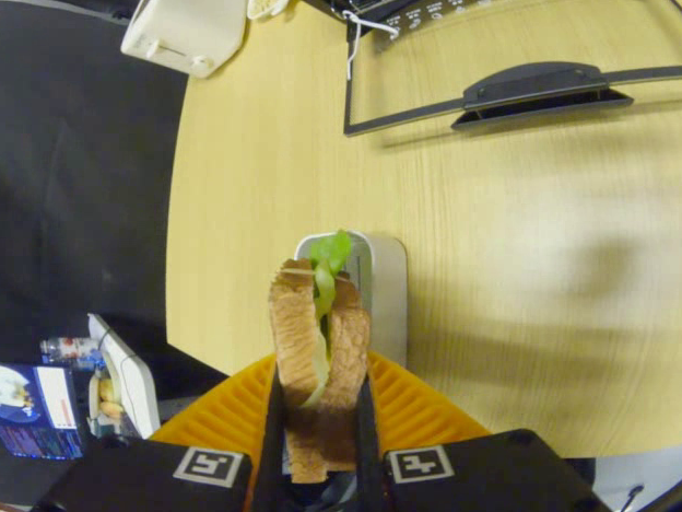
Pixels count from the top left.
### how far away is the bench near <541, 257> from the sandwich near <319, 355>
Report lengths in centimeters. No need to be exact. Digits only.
16

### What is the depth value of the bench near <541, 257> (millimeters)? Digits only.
193

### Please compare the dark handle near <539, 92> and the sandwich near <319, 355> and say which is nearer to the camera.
sandwich

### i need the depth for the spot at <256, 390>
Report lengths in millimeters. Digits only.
112

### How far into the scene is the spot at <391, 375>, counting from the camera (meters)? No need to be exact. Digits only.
0.12

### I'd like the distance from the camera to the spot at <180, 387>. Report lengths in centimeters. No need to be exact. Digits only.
100

